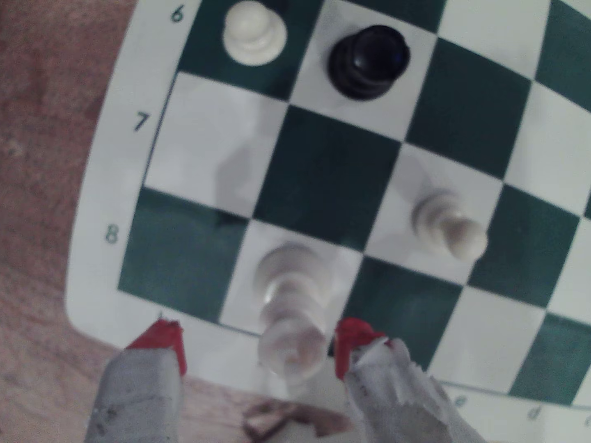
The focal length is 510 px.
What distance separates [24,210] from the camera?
0.533ft

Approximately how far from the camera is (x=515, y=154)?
15.7 cm

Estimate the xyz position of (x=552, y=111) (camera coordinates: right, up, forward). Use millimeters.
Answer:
(90, 39, 153)

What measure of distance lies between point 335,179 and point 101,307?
0.094m

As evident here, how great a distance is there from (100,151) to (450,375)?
0.149 meters

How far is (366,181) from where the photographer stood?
6.27 inches

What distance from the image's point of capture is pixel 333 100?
154 millimetres

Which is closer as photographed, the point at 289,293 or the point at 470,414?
the point at 289,293

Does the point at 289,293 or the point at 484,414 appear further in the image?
the point at 484,414

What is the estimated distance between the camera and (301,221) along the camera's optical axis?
0.533ft

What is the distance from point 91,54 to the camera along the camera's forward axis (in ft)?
0.493

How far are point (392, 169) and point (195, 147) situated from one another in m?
0.063

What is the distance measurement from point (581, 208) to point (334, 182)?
95 mm

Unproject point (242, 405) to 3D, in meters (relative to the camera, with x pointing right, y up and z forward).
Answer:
(-0.020, -0.068, 0.177)

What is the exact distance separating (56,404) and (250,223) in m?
0.118

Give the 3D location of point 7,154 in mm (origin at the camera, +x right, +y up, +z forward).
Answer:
(-107, 26, 158)

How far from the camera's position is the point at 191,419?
0.179 metres

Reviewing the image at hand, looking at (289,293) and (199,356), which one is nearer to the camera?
(289,293)

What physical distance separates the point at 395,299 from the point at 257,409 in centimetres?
6.6

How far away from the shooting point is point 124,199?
16.1 cm

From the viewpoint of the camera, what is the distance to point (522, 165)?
0.157 m
